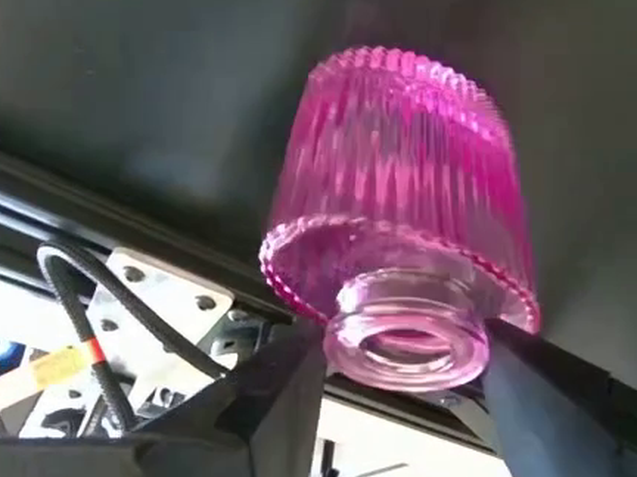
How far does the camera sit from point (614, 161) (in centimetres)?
14.7

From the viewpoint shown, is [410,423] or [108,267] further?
[410,423]

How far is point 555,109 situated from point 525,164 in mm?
21

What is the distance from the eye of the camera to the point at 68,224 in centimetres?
18.2

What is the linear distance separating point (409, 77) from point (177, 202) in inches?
4.24

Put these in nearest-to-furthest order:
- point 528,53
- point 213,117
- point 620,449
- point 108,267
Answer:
point 620,449, point 528,53, point 213,117, point 108,267

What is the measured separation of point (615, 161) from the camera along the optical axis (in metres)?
0.147

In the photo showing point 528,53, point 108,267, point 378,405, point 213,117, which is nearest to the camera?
point 528,53

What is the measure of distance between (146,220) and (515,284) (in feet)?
0.486

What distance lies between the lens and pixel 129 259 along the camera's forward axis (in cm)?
18.5

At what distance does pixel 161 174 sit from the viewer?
0.590 ft

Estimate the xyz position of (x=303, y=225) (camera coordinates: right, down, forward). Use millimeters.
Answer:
(-3, -2, 98)

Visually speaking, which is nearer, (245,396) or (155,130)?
(245,396)

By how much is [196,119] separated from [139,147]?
0.089 ft

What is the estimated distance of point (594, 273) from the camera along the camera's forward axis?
189 mm

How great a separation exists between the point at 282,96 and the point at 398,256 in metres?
0.075

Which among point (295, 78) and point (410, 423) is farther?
point (410, 423)

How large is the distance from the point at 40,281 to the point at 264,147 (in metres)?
0.119

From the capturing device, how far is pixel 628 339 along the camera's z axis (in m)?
0.222

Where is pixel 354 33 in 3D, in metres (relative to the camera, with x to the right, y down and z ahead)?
(0.010, -0.055, 0.129)

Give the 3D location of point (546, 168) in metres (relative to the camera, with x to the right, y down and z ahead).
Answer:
(0.076, -0.023, 0.153)

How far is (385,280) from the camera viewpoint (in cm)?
9.7

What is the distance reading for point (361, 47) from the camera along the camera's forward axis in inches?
5.17
